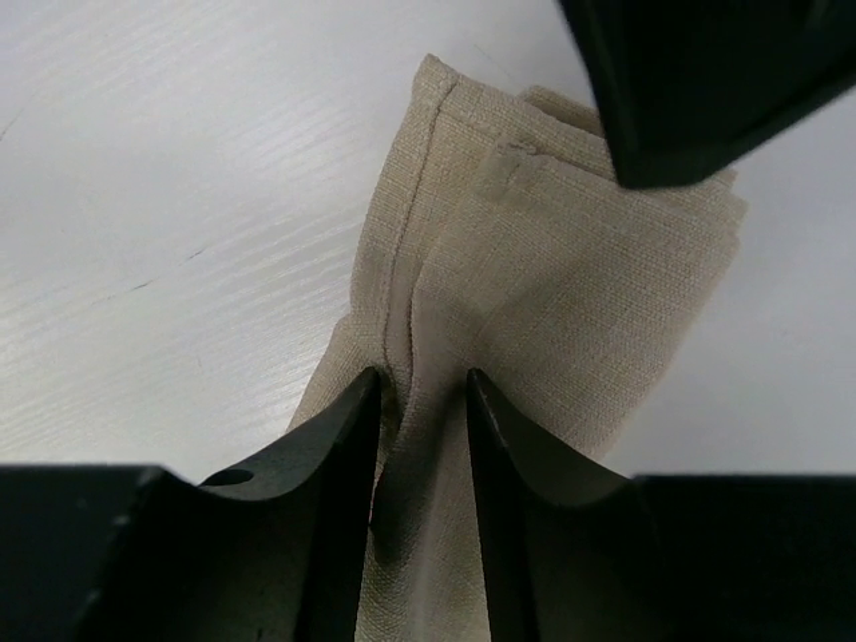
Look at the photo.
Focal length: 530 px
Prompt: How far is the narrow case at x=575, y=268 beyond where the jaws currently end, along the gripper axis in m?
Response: 0.022 metres

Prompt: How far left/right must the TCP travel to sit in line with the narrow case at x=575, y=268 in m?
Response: right: 0.043 metres

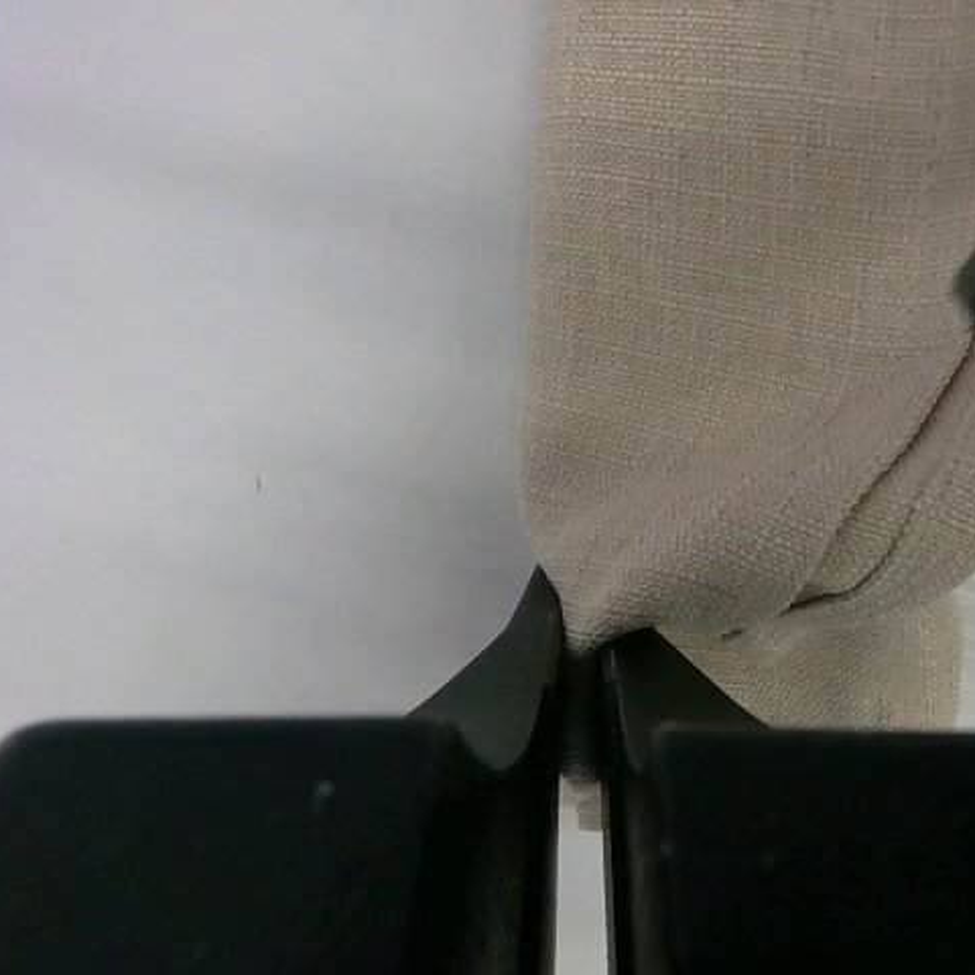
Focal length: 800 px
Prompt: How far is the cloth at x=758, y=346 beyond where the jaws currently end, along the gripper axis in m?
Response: 0.024 metres

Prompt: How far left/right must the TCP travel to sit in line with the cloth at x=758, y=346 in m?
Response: right: 0.031 metres

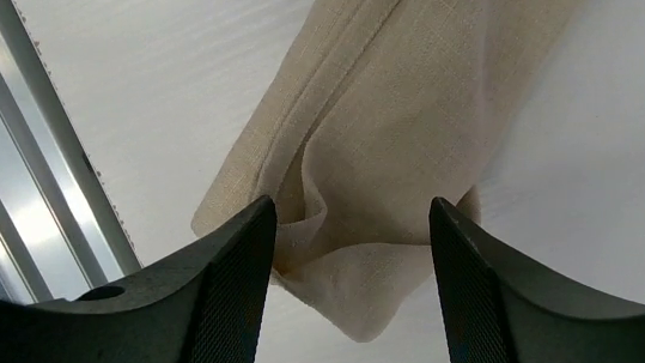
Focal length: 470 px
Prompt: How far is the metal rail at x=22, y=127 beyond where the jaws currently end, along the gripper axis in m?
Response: 0.056 metres

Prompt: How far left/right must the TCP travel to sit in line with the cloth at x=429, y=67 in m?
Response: right: 0.027 metres

